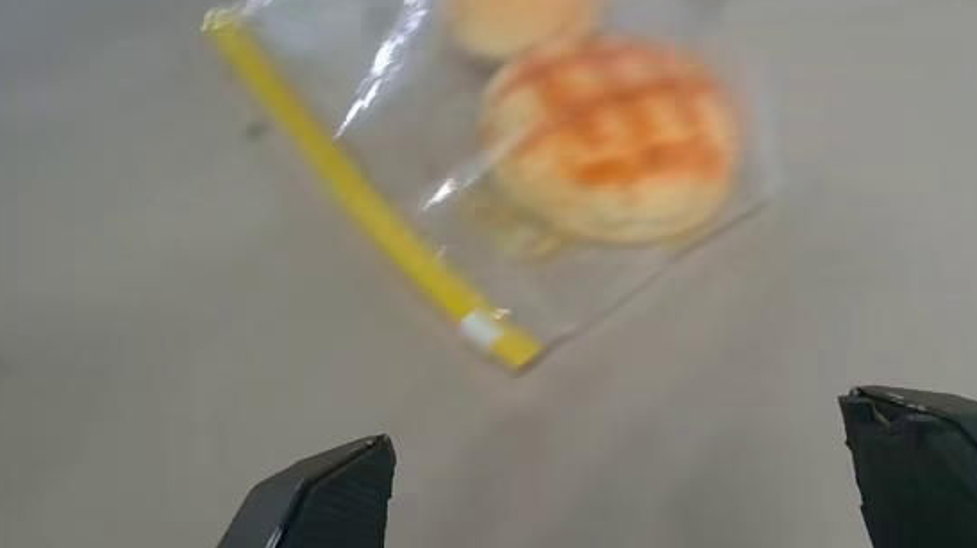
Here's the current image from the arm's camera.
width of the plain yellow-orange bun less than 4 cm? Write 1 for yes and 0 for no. 0
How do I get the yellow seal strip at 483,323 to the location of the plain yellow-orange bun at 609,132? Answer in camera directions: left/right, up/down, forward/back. Right: 3.6 cm, then up: 5.9 cm, then forward: 1.6 cm.
